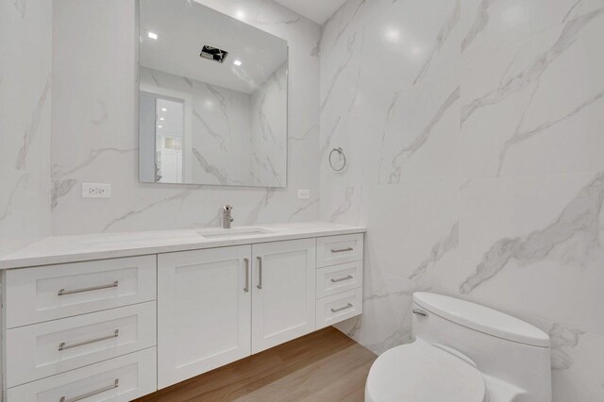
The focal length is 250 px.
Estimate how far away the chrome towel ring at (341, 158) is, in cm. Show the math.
Edge pixels: (338, 147), (338, 172)
True size ≈ 20.6 cm
Size in the image = 172 - 147 = 25 px
Distance from the camera = focal length * true size / size in the image = 250 * 20.6 / 25 = 206.0 cm
